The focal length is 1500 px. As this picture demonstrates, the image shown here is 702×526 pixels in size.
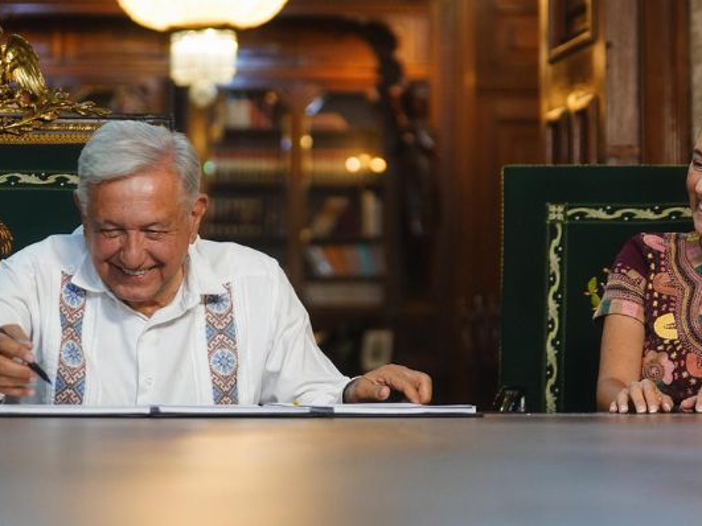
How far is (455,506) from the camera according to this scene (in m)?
1.02

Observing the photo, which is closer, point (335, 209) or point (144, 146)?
point (144, 146)

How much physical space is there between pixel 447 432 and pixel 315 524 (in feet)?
2.39

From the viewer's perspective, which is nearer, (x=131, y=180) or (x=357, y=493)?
(x=357, y=493)

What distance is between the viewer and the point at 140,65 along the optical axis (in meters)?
7.64

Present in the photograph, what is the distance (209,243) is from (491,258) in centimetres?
471

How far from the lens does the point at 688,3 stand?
428 cm

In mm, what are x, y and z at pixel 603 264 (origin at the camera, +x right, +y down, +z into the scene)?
(530, 4, 3139)

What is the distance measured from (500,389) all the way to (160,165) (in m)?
0.92

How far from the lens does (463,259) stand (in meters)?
7.39

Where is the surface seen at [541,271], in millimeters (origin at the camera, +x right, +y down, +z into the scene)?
(401, 18, 3151)

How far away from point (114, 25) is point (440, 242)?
1.99m

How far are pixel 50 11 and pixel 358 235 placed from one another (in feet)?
6.36

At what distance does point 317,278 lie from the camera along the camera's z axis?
785cm

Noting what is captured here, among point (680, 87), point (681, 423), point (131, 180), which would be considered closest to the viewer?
point (681, 423)

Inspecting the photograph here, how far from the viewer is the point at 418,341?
763cm

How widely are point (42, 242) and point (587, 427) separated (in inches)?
43.9

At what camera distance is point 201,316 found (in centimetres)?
250

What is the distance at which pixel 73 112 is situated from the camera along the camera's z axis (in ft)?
9.64

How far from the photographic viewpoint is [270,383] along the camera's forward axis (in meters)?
2.56

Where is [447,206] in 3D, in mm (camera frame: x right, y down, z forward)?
(484, -282, 7519)

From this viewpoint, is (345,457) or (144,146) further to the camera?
(144,146)

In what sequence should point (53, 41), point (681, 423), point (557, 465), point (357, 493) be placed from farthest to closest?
point (53, 41), point (681, 423), point (557, 465), point (357, 493)
